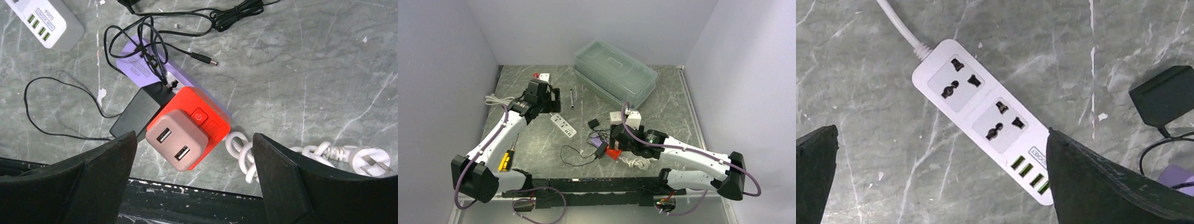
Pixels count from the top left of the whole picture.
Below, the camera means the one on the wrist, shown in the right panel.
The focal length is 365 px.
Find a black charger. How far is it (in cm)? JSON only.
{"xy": [1170, 94], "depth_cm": 30.2}
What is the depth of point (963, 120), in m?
0.29
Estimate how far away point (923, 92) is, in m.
0.29
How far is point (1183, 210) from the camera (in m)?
0.07
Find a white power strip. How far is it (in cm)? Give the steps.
Location: (987, 120)
Opposite edges: (976, 143), (1017, 99)
Size in the image = sqrt((1017 - 976)^2 + (143 - 99)^2) = 60 px
Physical size ≈ 4.9 cm
Distance = focal length * physical size / size in the image = 365 * 4.9 / 60 = 29.8 cm
